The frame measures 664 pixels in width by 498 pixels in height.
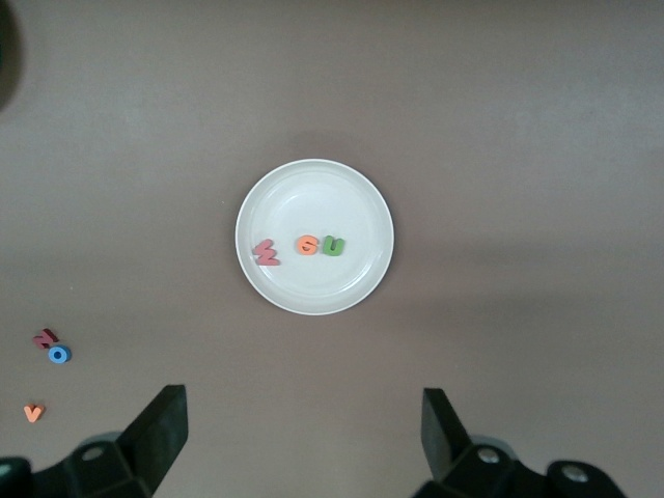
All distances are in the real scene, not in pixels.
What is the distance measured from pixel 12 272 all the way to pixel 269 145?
1.269ft

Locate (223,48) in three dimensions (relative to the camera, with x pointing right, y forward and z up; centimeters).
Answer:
(-13.5, 48.6, 24.7)

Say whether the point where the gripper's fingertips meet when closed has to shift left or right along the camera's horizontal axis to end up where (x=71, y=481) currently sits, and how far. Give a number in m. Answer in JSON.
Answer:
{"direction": "left", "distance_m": 0.053}

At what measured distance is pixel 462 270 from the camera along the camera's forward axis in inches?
21.27

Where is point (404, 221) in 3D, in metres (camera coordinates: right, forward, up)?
(0.091, 0.527, 0.038)

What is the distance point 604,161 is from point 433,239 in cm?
24.2

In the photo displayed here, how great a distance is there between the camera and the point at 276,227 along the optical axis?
0.52 meters

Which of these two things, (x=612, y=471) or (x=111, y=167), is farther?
(x=612, y=471)

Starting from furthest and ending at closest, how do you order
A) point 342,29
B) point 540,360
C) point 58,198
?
point 540,360 > point 58,198 > point 342,29

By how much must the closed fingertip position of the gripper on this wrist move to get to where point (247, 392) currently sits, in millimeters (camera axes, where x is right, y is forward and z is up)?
(-114, 408, -143)

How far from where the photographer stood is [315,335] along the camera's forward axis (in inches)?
21.88

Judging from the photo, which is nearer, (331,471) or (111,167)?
(111,167)

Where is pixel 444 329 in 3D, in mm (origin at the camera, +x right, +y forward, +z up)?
(152, 555, -109)

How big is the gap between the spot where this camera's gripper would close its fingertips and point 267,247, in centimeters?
37.2

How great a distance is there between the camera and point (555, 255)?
1.764ft

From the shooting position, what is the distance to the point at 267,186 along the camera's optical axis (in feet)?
1.64

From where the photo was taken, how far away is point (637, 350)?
56.4cm

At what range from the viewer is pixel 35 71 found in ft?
1.60

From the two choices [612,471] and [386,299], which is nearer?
[386,299]

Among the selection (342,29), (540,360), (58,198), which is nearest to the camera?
(342,29)

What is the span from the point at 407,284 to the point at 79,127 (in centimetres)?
46.8

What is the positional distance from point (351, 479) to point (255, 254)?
1.220 feet

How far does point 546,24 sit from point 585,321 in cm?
39.2

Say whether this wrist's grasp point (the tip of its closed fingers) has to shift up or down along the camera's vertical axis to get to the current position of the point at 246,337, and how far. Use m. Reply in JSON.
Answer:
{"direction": "down", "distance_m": 0.061}

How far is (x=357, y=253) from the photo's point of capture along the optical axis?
52.8cm

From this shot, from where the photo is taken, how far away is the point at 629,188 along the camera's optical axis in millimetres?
522

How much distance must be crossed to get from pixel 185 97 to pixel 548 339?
1.912 ft
